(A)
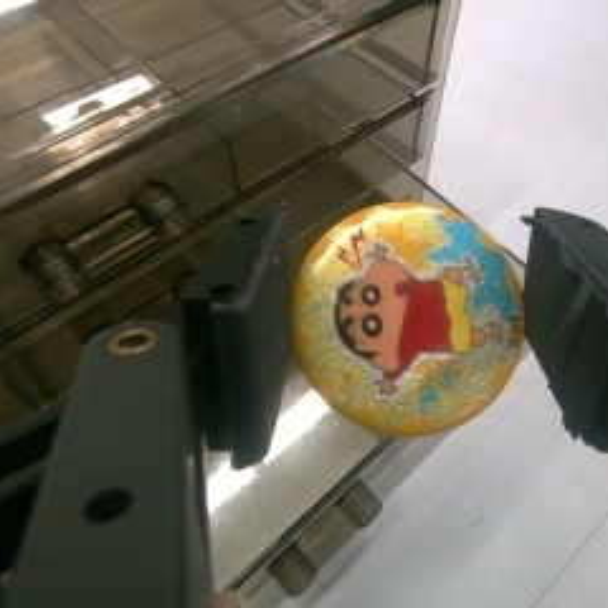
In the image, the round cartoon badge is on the right.
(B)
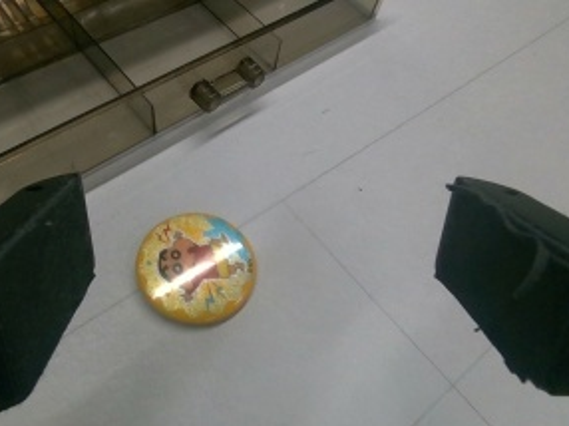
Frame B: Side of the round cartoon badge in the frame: left.
